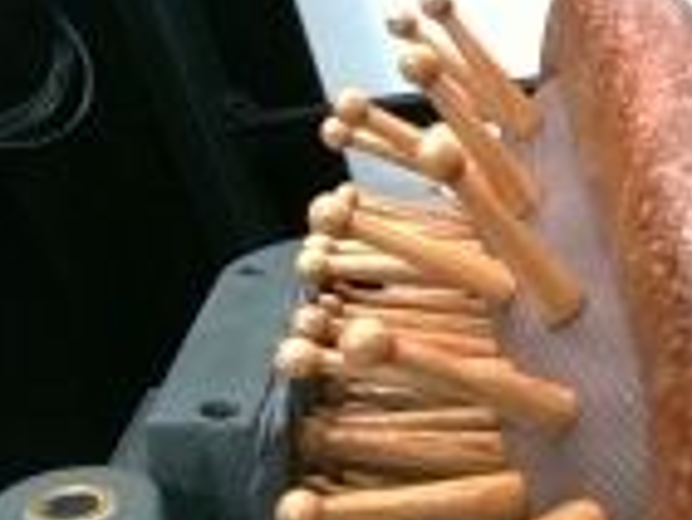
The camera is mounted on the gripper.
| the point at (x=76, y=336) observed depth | 154.7 centimeters |
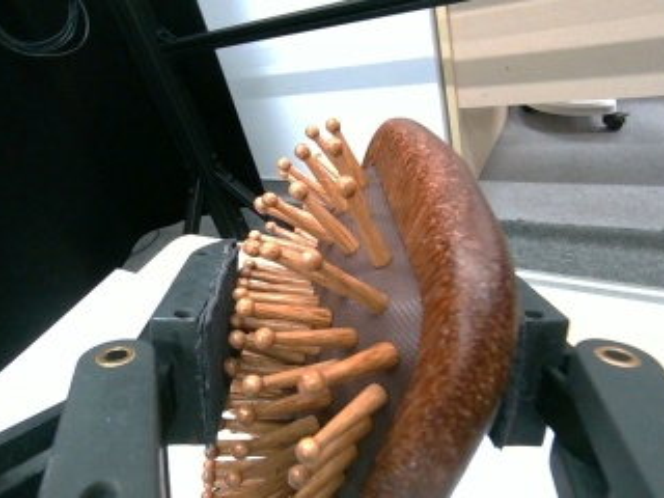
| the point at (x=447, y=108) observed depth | 128.6 centimeters |
